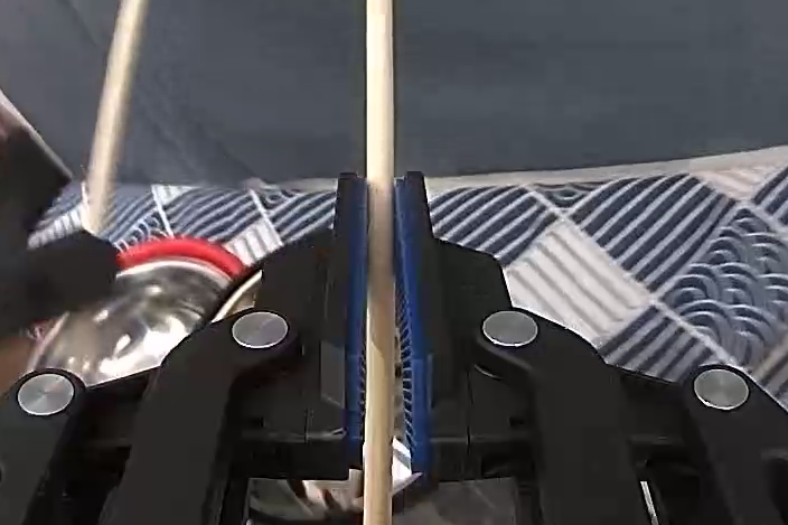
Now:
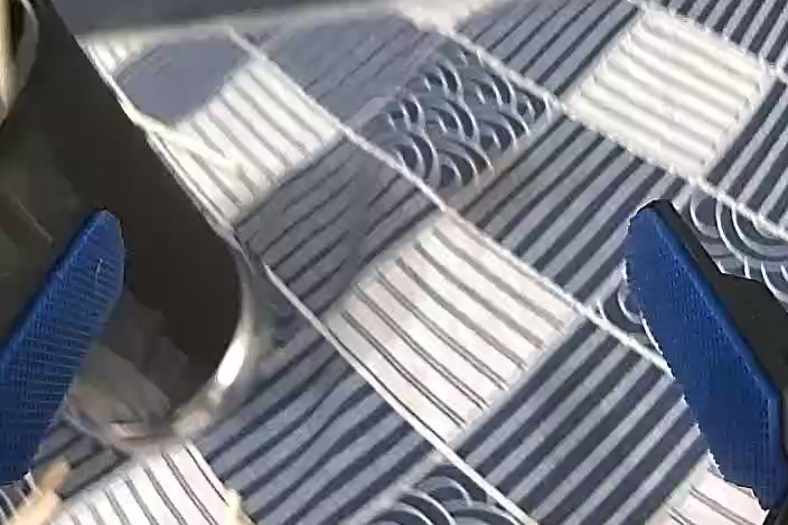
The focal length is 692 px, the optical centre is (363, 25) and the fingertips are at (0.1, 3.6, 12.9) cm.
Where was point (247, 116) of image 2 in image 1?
[554, 278]
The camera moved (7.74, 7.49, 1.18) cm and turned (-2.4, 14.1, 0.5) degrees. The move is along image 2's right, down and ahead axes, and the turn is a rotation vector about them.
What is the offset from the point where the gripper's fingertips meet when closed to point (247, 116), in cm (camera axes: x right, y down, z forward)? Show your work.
In image 1: (554, 278)
Lens distortion: too large to triangulate
Depth by eye ≈ 35.5 cm
Right of the camera = (x - centre x) * depth / focal length = (247 - 363) * 35.5 / 692 = -6.0 cm
Down from the camera = (y - centre y) * depth / focal length = (116 - 25) * 35.5 / 692 = 4.7 cm
From the fingertips = (right, down, depth) - fingertips = (-6.0, 4.7, 35.5) - (0.1, 3.6, 12.9) = (-6.1, 1.1, 22.6) cm
If I closed now, would that point be between the fingertips? no
